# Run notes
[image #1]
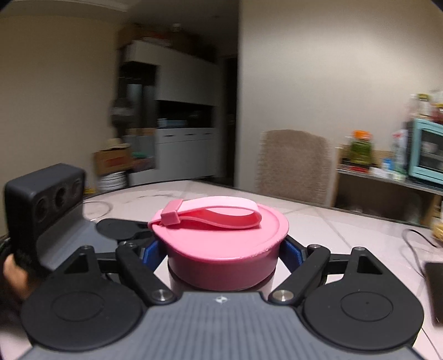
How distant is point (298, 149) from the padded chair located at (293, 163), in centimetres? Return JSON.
{"estimate_cm": 9}
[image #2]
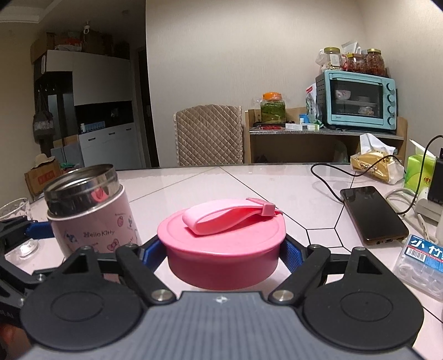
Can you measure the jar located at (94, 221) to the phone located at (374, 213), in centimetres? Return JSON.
{"estimate_cm": 34}
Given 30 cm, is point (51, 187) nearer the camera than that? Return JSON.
{"estimate": true}
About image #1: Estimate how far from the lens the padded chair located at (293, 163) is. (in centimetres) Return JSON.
{"estimate_cm": 114}
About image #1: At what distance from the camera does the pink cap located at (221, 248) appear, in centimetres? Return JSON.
{"estimate_cm": 11}
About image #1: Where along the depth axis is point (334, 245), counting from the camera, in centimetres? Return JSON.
{"estimate_cm": 34}
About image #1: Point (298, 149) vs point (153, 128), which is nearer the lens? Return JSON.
{"estimate": "point (298, 149)"}
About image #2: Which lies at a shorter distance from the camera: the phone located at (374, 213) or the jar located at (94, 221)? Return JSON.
{"estimate": "jar"}
